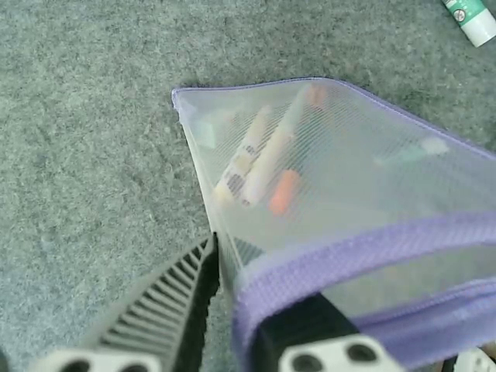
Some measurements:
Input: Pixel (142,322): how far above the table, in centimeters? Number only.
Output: 18.5
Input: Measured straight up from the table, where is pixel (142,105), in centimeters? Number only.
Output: 0.0
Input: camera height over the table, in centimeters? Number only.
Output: 27.3
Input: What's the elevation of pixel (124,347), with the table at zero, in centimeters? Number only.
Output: 19.4
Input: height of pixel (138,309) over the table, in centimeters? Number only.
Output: 18.0
